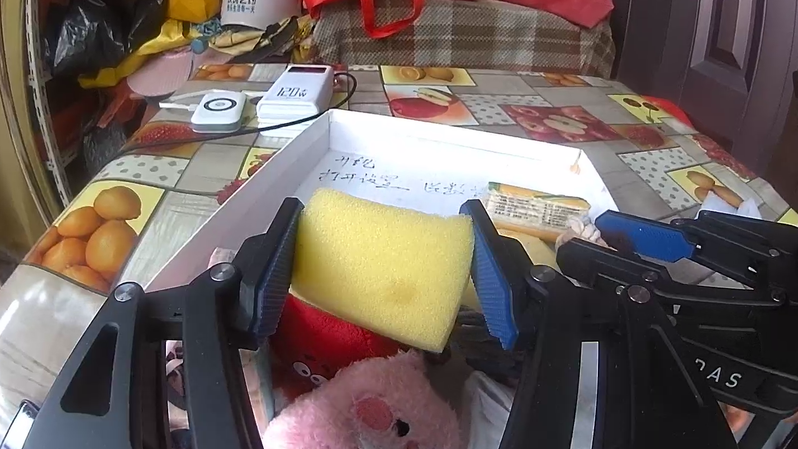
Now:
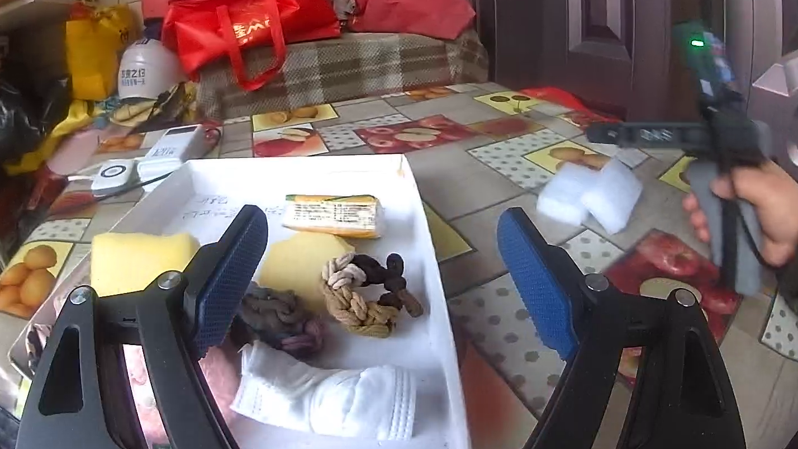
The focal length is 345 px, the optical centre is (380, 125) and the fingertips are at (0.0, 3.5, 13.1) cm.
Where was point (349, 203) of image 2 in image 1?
[561, 204]
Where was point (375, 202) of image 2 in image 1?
[586, 207]
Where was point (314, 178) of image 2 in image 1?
[478, 158]
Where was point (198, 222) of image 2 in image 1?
[342, 187]
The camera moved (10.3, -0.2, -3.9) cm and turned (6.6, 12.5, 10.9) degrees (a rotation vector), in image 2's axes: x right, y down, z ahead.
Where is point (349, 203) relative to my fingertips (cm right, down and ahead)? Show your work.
Match in image 1: (561, 204)
Lens distortion: too large to triangulate
Estimated depth ≈ 24.7 cm
Right of the camera = (x - centre x) × depth / focal length = (349 - 380) × 24.7 / 345 = -2.2 cm
Down from the camera = (y - centre y) × depth / focal length = (203 - 125) × 24.7 / 345 = 5.6 cm
Offset = (right, down, depth) - fingertips = (-2.2, 5.6, 24.7) - (0.0, 3.5, 13.1) = (-2.2, 2.1, 11.6) cm
Between the fingers? no
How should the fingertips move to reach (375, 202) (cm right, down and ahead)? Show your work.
Match in image 1: (586, 207)
Lens distortion: too large to triangulate
Estimated depth ≈ 24.7 cm
Right of the camera = (x - centre x) × depth / focal length = (375 - 380) × 24.7 / 345 = -0.4 cm
Down from the camera = (y - centre y) × depth / focal length = (202 - 125) × 24.7 / 345 = 5.5 cm
Offset = (right, down, depth) - fingertips = (-0.4, 5.5, 24.7) - (0.0, 3.5, 13.1) = (-0.4, 2.0, 11.6) cm
Between the fingers? no
